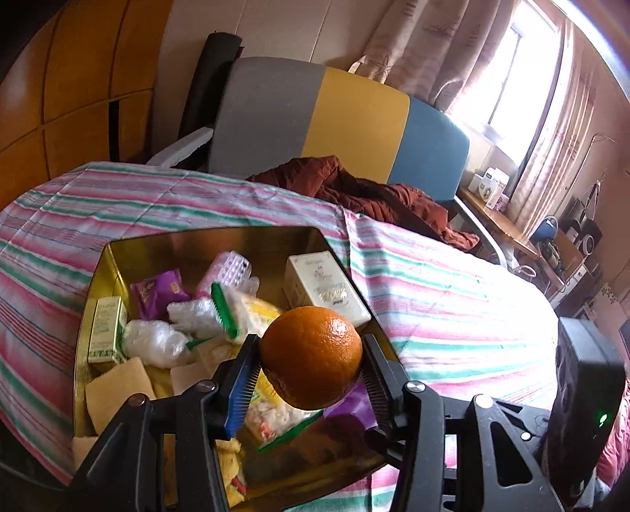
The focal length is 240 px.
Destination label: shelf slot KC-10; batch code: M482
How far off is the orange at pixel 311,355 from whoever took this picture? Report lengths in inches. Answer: 3.7 inches
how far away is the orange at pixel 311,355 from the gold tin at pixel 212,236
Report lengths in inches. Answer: 9.1 inches
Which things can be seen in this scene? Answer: In view are a black gripper, an orange, a gold-coloured tray of small packages and blocks, a striped cloth, a red-brown garment, a padded backrest, curtains and a window.
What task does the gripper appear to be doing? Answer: It seems to be picking up or placing a fruit over a tray of assorted items.
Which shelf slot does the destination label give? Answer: The label gives shelf slot KC-10.
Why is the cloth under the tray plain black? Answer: The cloth isn't plain black; it has stripes in colours such as pink, green and white.
